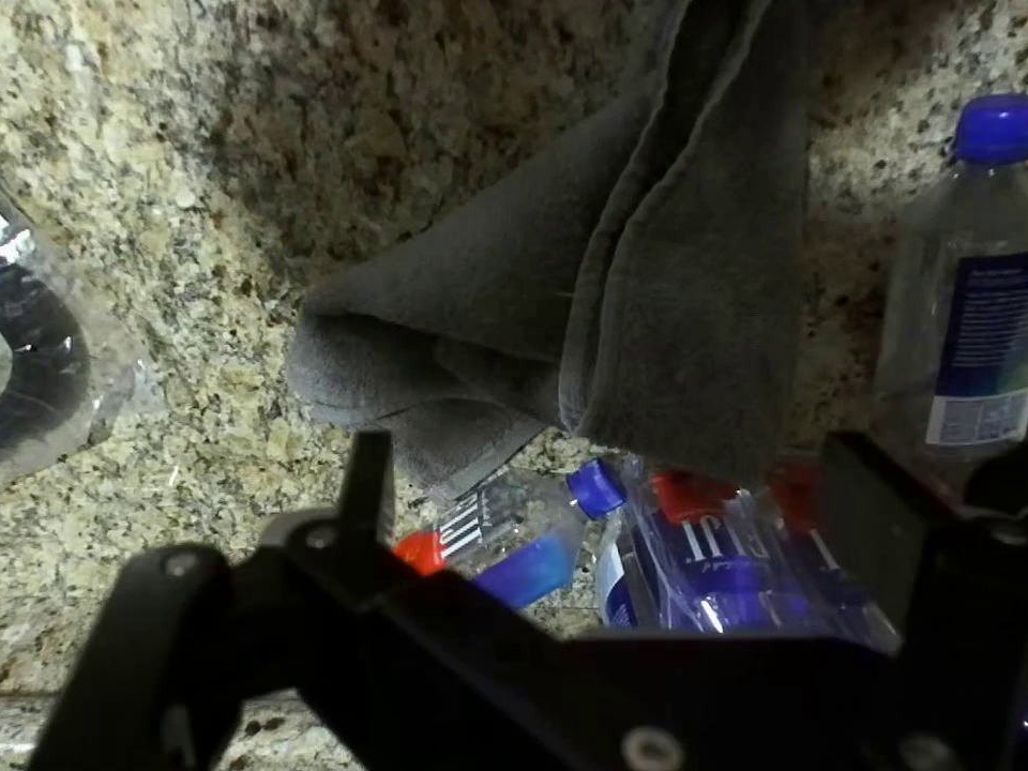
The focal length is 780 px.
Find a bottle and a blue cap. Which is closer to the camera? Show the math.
Bottle: at (504, 537), depth ≈ 46.8 cm
Blue cap: at (1003, 116), depth ≈ 33.2 cm
Comparison: 33.2 < 46.8
Answer: blue cap
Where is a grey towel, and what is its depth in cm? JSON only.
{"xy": [585, 306], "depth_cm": 33.0}
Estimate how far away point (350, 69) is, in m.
0.357
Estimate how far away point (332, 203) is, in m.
0.390
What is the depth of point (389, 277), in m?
0.353
